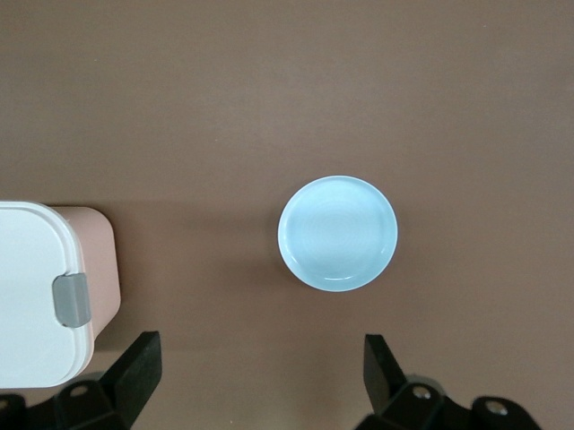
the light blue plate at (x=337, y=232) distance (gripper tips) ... 40.0cm.
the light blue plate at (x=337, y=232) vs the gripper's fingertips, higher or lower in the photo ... Higher.
